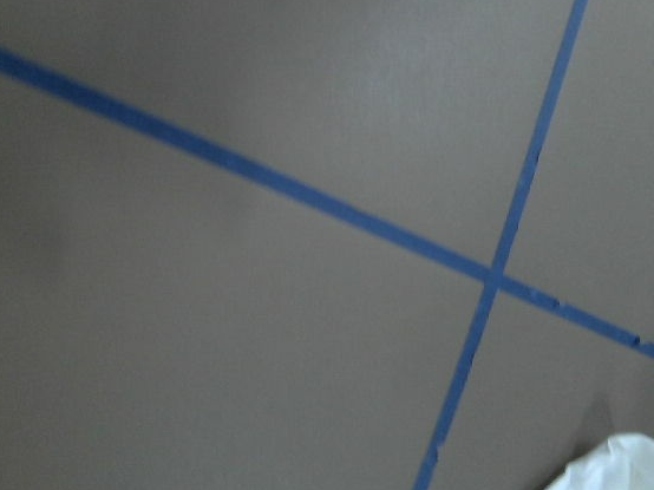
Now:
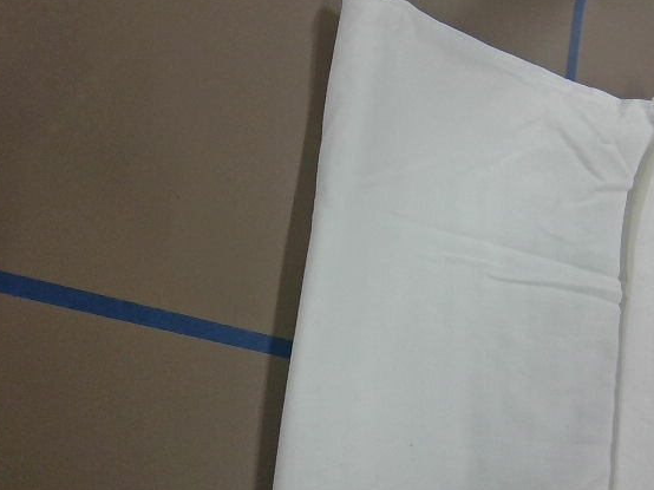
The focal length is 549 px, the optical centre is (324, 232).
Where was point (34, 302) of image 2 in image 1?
out of view
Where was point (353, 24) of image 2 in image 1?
out of view
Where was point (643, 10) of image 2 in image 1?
out of view
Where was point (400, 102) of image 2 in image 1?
out of view
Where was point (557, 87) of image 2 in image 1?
out of view
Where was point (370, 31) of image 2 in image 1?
out of view
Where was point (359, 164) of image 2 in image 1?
out of view
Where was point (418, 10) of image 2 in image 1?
out of view
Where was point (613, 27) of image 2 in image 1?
out of view
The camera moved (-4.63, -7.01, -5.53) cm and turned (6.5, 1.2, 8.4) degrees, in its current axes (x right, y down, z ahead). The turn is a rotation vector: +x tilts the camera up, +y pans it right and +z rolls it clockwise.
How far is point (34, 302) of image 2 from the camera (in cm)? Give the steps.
Same point in image 1: out of view, so can't triangulate
Depth ≈ 26.5 cm
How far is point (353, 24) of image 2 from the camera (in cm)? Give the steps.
Same point in image 1: out of view, so can't triangulate
Depth ≈ 34.9 cm
